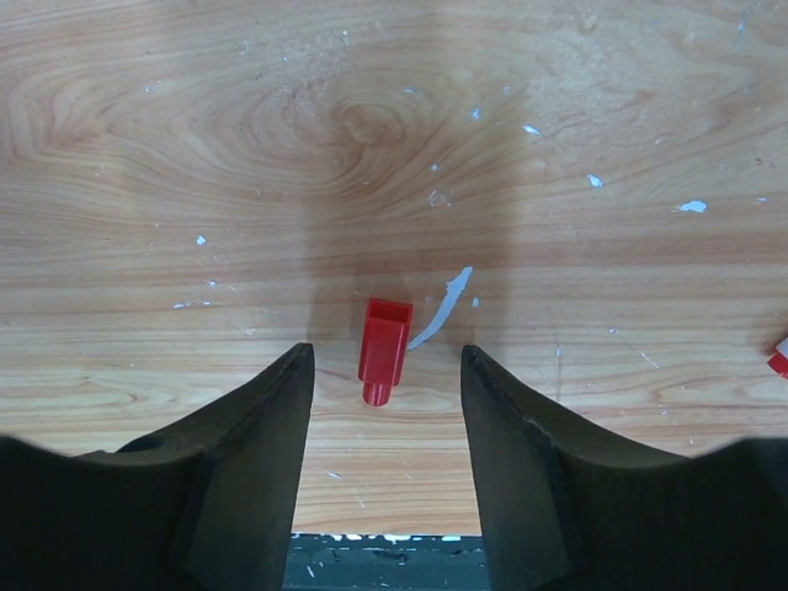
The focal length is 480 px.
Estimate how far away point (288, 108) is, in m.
0.118
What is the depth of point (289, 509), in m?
0.116
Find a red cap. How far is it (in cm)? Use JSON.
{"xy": [387, 325], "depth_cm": 13.6}
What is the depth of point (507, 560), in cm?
9.2
